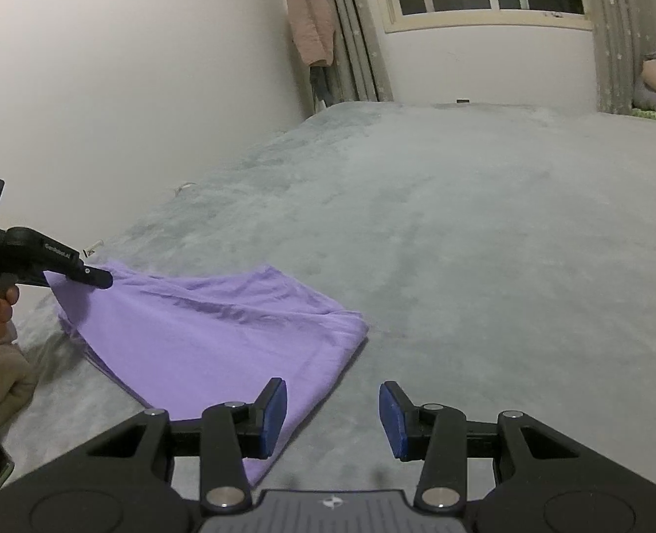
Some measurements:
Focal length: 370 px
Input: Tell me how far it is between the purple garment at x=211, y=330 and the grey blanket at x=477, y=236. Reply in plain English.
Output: I'd say 11.6 inches.
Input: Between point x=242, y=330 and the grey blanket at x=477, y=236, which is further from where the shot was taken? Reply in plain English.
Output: Farther: the grey blanket at x=477, y=236
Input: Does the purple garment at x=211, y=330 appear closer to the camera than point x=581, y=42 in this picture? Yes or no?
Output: yes
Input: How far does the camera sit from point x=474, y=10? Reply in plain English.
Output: Point x=474, y=10 sits about 70.9 inches away.
